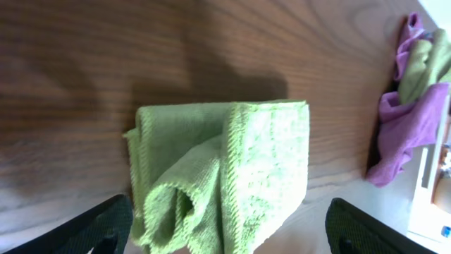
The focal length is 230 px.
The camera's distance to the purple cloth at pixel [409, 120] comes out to 38cm.
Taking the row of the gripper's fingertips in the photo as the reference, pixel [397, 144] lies above it.
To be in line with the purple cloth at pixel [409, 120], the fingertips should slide 31cm right.
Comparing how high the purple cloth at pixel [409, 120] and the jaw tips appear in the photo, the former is higher.
